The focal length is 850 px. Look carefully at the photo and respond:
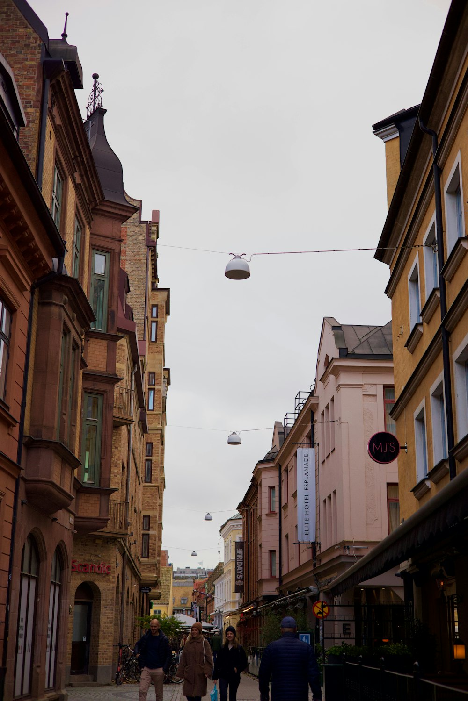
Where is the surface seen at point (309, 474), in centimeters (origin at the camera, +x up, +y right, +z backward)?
(-517, 314, -3550)

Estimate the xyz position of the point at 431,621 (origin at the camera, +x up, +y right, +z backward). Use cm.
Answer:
(-544, 397, -1705)

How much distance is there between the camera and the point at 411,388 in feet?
59.5

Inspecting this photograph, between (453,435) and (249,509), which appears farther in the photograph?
(249,509)

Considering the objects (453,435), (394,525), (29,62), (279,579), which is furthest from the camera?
(279,579)

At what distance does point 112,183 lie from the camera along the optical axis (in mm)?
25547

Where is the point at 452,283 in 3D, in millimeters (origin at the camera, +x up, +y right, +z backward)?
(1120, 3665, -14266)

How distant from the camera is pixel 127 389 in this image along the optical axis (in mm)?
33156

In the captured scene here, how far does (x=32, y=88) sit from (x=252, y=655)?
35.0 m

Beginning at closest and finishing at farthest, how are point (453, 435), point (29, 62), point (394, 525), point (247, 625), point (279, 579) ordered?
point (453, 435) → point (29, 62) → point (394, 525) → point (279, 579) → point (247, 625)

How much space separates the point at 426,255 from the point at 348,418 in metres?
14.5

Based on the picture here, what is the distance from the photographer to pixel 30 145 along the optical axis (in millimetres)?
15992

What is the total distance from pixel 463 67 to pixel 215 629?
46.3 meters

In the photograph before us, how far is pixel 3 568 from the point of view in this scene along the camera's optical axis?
545 inches

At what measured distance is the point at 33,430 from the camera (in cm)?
1561

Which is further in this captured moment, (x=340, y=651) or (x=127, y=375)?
(x=127, y=375)

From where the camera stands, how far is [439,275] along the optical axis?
1494 cm

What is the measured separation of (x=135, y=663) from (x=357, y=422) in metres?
11.2

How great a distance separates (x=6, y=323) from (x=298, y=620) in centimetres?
2177

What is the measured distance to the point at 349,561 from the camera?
2912cm

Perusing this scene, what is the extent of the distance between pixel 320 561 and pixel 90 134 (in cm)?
1882

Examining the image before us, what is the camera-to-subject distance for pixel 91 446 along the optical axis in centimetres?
2266

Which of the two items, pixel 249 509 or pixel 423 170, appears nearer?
pixel 423 170
